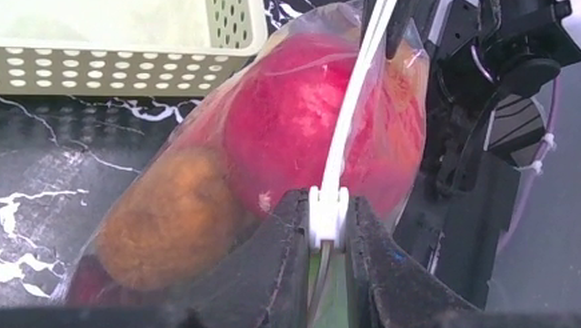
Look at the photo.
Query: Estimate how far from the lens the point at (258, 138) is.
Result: Approximately 7.2 inches
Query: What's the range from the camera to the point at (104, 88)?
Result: Approximately 15.6 inches
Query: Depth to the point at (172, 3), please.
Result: Approximately 17.9 inches
